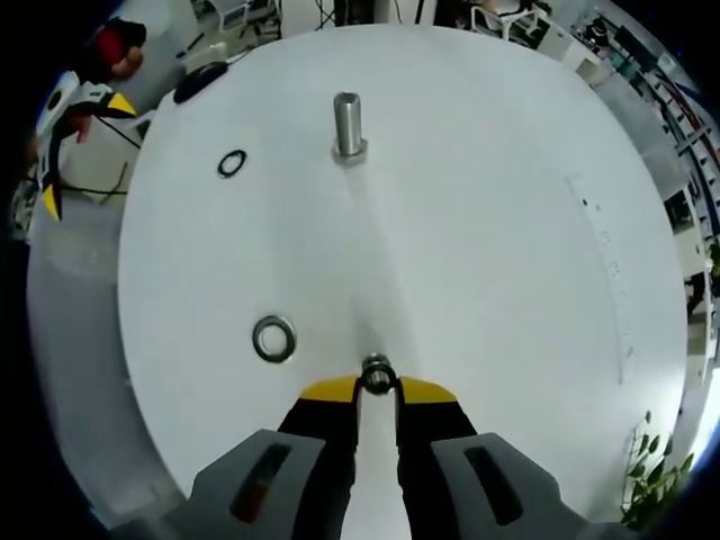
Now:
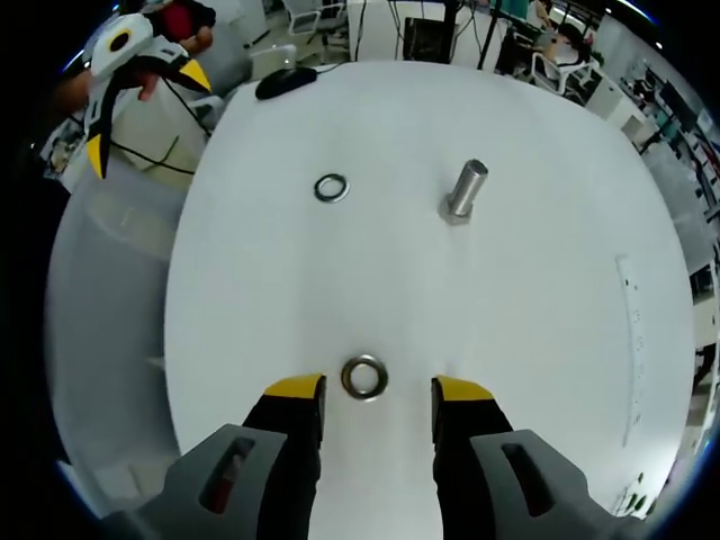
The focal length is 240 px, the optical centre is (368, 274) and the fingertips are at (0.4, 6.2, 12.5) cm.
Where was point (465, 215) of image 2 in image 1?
[358, 153]
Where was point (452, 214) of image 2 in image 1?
[345, 155]
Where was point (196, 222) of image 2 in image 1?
[134, 235]
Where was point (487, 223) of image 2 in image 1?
[393, 160]
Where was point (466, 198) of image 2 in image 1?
[351, 134]
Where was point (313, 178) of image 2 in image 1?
[218, 159]
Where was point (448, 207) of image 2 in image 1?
[339, 150]
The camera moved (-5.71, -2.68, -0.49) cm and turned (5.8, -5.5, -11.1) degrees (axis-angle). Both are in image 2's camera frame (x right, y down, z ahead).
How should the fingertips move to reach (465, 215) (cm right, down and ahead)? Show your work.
In image 1: (358, 153)
Lens distortion: too large to triangulate
Estimated depth ≈ 19.4 cm
Right of the camera ≈ 8.5 cm
Down from the camera ≈ -5.2 cm
Offset = (right, down, depth) − fingertips = (8.5, -5.2, 19.4) − (0.4, 6.2, 12.5) = (8.1, -11.4, 6.9) cm
If I closed now, would that point be between the fingertips? no
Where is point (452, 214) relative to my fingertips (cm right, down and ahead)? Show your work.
In image 1: (345, 155)
Lens distortion: too large to triangulate
Estimated depth ≈ 19.5 cm
Right of the camera ≈ 7.4 cm
Down from the camera ≈ -5.3 cm
Offset = (right, down, depth) − fingertips = (7.4, -5.3, 19.5) − (0.4, 6.2, 12.5) = (7.0, -11.5, 7.0) cm
If I closed now, would that point be between the fingertips? no
